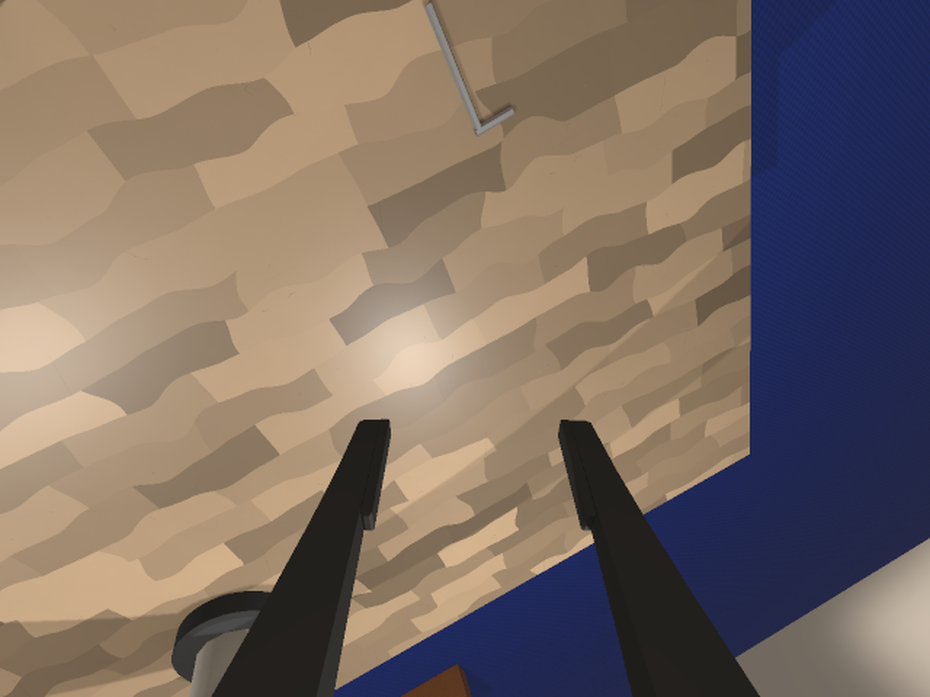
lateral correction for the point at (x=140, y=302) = left
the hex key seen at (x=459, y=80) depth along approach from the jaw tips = 0.21 meters
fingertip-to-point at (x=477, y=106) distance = 0.22 meters
